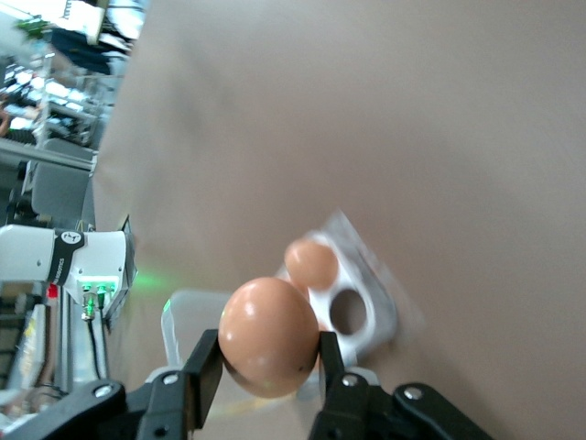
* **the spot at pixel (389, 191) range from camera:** 30 cm
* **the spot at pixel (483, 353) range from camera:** 22 cm
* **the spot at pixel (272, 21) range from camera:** 49 cm
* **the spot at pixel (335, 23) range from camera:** 39 cm
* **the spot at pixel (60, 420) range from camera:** 10 cm
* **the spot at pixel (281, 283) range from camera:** 15 cm
